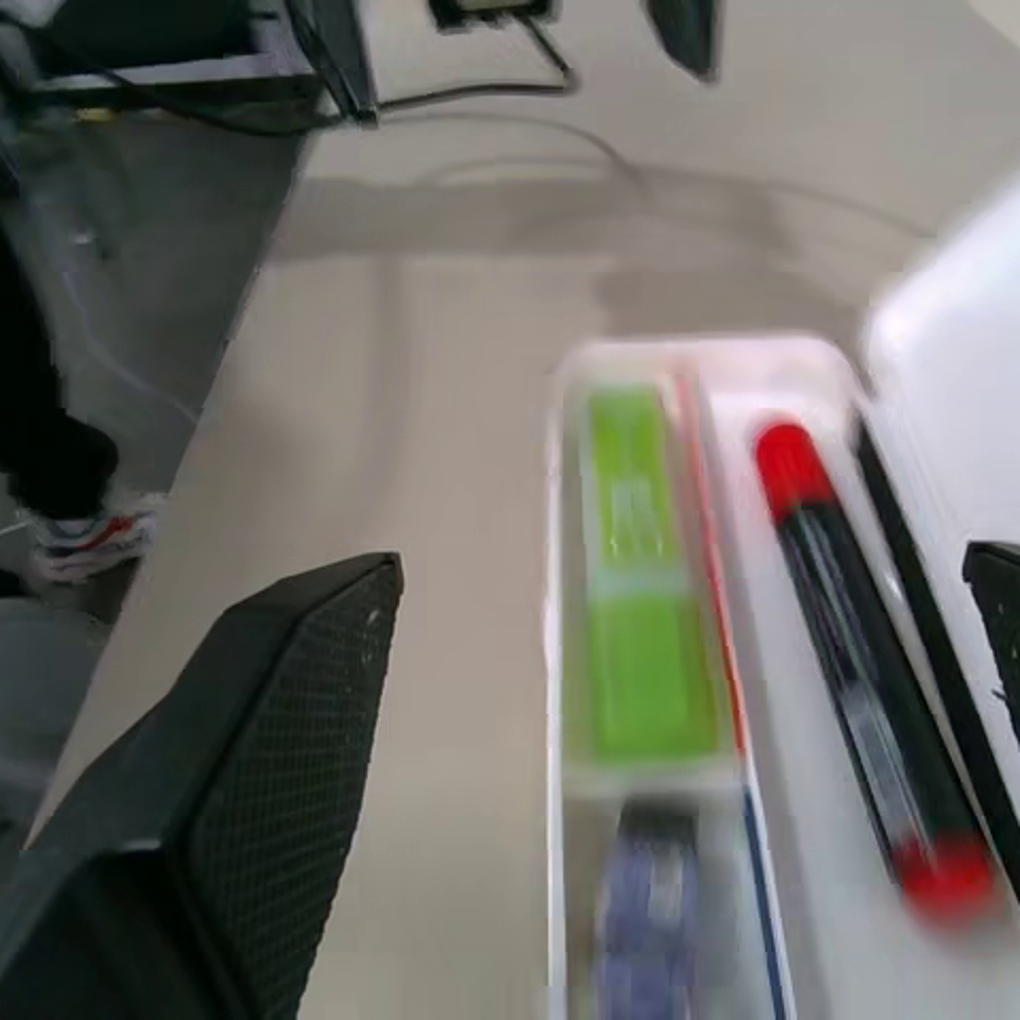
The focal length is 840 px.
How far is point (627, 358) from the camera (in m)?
0.26
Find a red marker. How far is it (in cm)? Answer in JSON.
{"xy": [925, 827], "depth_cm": 16.0}
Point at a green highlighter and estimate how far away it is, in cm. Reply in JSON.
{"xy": [653, 691], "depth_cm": 18.3}
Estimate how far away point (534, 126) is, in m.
0.41
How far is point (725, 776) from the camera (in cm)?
18.3
